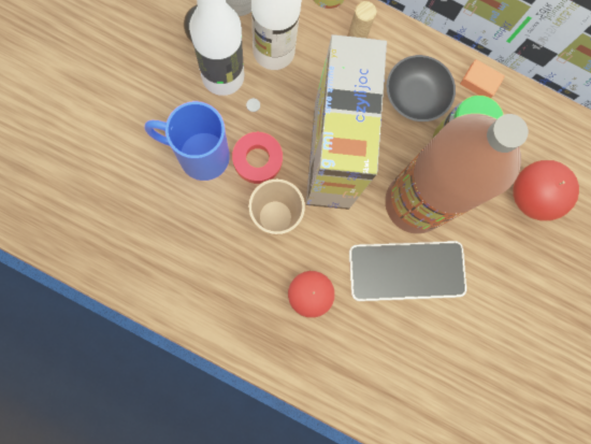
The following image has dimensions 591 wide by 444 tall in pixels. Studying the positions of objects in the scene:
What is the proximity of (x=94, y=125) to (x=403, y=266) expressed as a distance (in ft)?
1.52

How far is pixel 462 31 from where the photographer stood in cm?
140.4

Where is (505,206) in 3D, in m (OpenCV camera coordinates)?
(0.293, -0.021, 0.819)

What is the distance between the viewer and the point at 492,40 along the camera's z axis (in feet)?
4.52

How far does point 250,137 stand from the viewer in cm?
79.5

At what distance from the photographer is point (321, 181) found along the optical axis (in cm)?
66.0

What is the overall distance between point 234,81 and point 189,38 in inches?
3.43

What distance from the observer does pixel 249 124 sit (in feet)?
2.68

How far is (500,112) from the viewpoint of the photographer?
73.2cm

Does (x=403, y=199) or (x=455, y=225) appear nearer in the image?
(x=403, y=199)

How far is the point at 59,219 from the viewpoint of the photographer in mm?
781

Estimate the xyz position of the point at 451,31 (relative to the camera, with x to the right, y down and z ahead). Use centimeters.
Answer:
(37.7, -45.8, 142.5)

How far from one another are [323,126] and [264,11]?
0.18 m

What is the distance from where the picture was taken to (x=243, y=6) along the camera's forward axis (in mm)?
815

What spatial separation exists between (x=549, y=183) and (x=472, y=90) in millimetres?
180

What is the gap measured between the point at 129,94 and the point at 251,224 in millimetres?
250

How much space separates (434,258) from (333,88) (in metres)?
0.30

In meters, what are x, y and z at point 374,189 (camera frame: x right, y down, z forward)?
(0.109, -0.045, 0.813)

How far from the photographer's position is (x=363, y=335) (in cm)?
77.9
